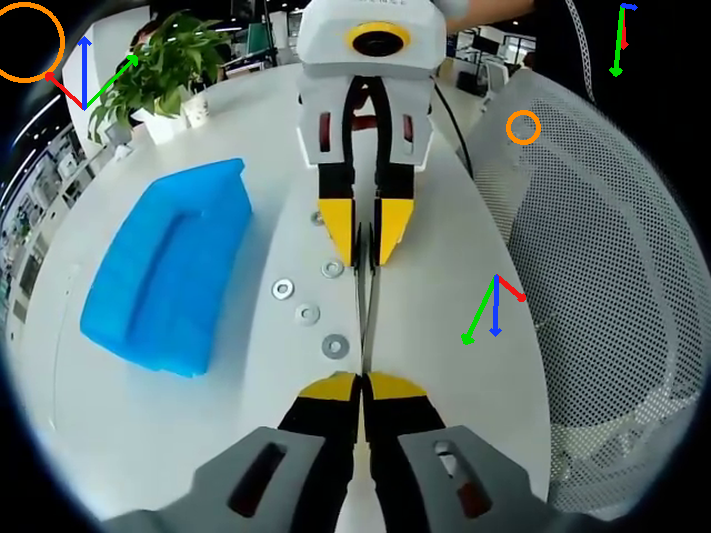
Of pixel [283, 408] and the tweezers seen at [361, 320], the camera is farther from the tweezers seen at [361, 320].
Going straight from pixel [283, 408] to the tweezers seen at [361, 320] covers 7.2cm.
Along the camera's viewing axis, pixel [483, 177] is 25.0cm out.
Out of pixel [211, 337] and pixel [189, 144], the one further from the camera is pixel [189, 144].
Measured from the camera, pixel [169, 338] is 8.5cm away.
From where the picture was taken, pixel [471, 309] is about 14.6cm away.
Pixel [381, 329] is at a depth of 13.9cm.
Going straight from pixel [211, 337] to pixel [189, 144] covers 42.0cm.
